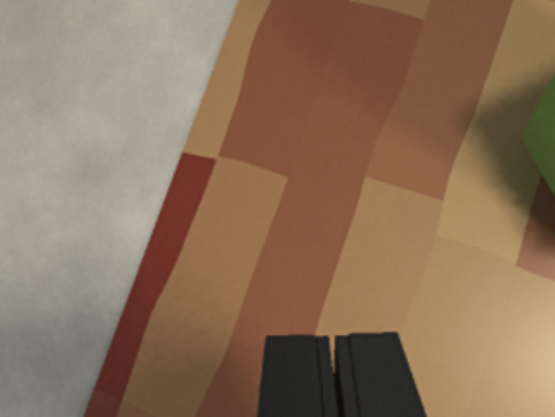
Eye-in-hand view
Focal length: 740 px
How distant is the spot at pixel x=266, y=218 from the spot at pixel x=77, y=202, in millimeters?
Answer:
81 millimeters or so.
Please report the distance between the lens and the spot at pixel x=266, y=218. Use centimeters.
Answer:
The depth is 29.5 centimeters.
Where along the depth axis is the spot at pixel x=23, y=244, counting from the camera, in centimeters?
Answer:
I'd estimate 31.1 centimeters.
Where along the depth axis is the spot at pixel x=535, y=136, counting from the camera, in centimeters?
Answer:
Approximately 26.9 centimeters.
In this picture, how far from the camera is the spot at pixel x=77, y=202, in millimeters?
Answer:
Roughly 311 millimeters.
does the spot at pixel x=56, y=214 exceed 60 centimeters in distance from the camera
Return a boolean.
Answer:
False
